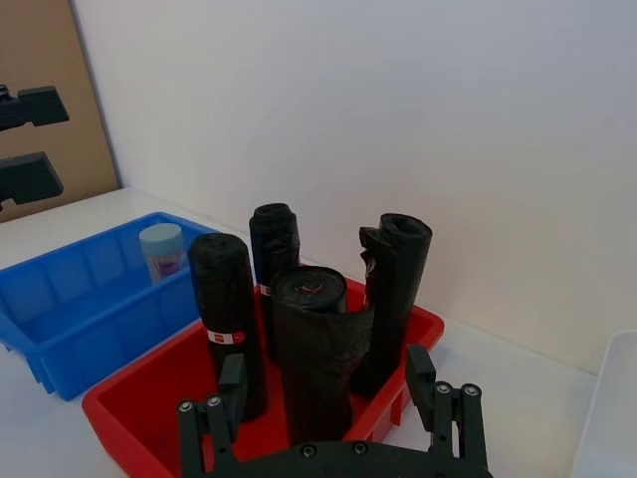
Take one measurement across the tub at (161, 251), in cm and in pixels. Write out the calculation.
Real size ≈ 4.9 cm
Opposite edges: (144, 256), (185, 245)
Size in pixels = √((185 - 144)² + (256 - 245)²) = 42 px
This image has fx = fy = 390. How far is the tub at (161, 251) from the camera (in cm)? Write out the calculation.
Distance = focal length · real size / size in pixels = 390 · 4.9 / 42 = 45.5 cm
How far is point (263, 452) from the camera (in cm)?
31.6
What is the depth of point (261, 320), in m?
0.39
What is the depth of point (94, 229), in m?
0.69
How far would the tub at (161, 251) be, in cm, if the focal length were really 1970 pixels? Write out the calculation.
Distance = focal length · real size / size in pixels = 1970 · 4.9 / 42 = 229.8 cm
